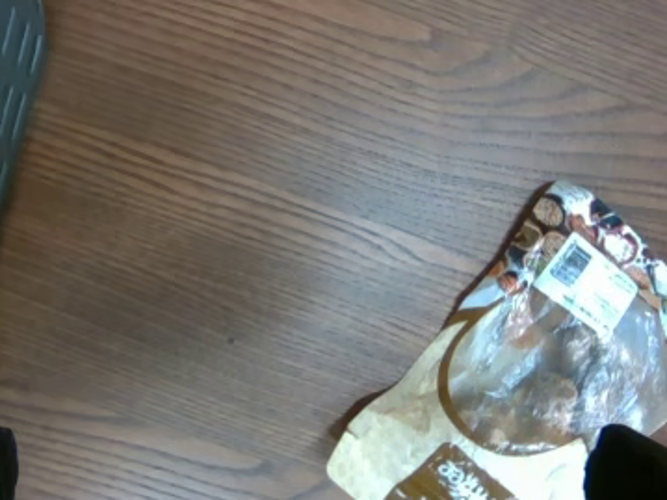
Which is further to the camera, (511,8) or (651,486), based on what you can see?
(511,8)

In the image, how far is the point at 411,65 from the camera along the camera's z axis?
0.370m

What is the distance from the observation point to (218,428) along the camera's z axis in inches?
14.76

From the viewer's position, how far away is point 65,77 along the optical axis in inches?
13.76

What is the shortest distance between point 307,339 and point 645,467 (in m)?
0.298

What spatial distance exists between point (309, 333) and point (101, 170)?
0.161 meters

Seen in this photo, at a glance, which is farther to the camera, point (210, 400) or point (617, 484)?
point (210, 400)

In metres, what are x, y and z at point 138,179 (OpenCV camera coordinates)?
(-0.119, -0.043, 0.358)

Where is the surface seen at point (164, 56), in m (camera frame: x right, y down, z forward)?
(-0.102, -0.116, 0.354)

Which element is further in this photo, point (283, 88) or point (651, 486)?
point (283, 88)

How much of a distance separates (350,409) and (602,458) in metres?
0.296

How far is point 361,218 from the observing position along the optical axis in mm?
374

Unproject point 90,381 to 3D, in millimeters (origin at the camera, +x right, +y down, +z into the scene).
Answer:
(-151, 81, 365)

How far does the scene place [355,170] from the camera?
14.61 inches

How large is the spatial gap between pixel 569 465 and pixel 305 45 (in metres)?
0.288

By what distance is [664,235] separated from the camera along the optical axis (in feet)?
1.292

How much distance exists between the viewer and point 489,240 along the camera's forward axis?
1.255ft

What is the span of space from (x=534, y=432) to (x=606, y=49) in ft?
0.777

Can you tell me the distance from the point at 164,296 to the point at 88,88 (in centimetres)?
13.4

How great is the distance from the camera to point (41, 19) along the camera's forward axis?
317 millimetres

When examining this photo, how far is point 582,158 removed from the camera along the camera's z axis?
38.5cm
